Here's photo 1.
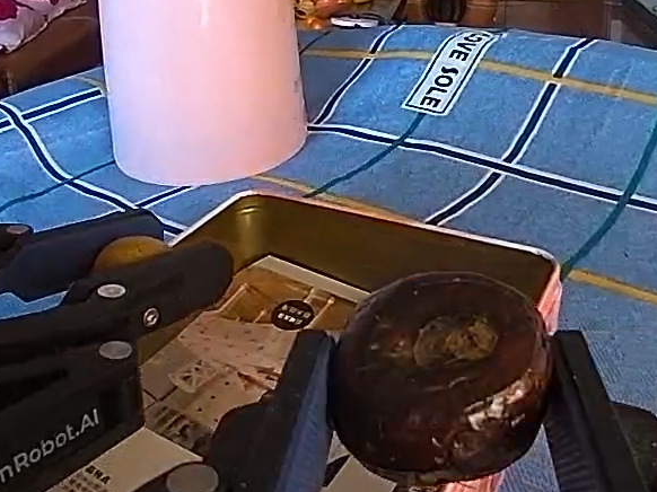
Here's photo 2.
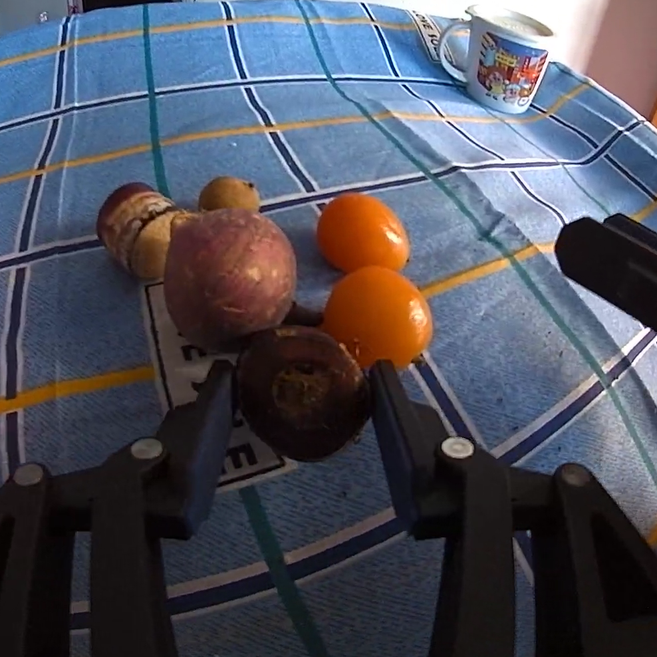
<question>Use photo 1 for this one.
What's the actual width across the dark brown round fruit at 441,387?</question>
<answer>3 centimetres</answer>
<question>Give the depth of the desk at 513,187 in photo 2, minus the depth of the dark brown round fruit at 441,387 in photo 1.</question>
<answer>15 centimetres</answer>
